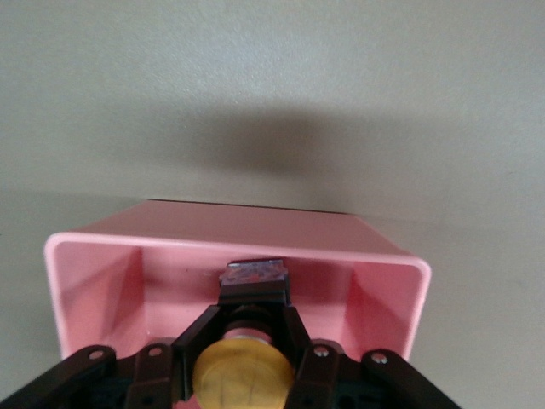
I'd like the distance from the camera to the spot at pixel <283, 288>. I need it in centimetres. 16.1
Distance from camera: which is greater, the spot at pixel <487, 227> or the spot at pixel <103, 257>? spot at pixel <487, 227>
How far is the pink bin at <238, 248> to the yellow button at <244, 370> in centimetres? 4.3
